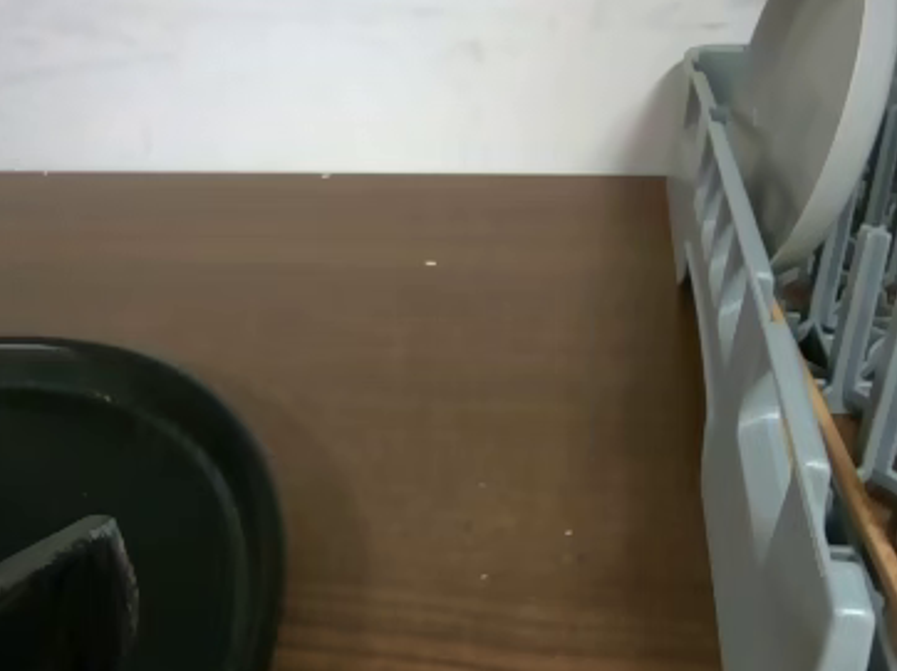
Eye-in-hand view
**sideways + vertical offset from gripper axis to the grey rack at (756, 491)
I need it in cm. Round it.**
right by 8 cm / down by 9 cm

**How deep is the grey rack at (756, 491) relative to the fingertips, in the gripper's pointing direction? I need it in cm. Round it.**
roughly 12 cm

